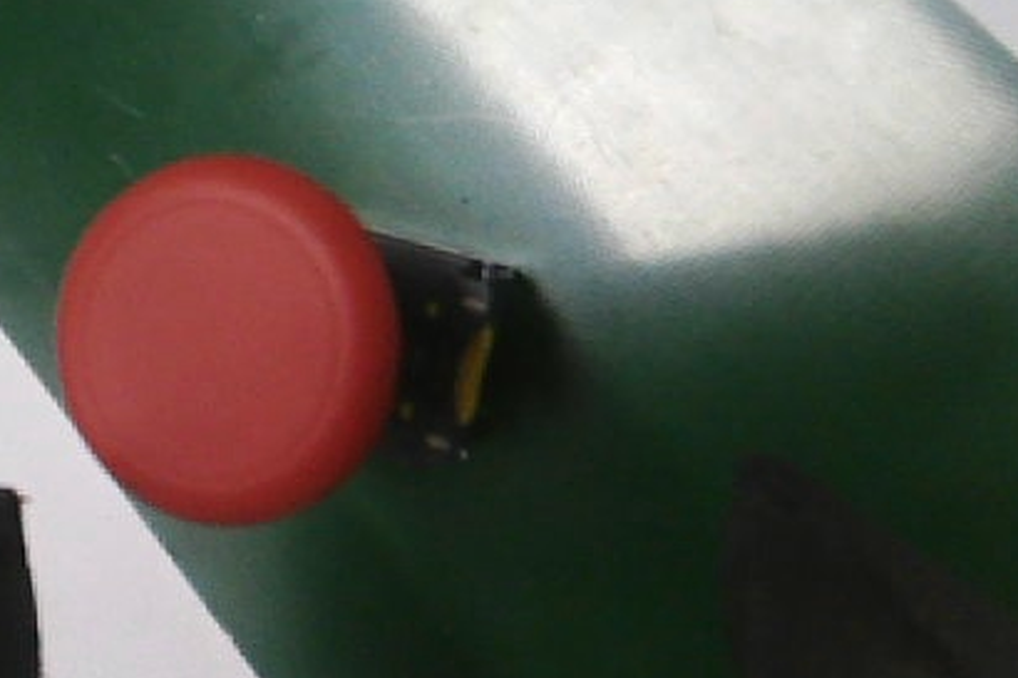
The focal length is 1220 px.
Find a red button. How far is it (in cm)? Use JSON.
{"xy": [229, 306], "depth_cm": 11.8}
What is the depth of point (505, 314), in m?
0.189
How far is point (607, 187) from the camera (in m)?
0.190
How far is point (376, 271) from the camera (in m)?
0.118
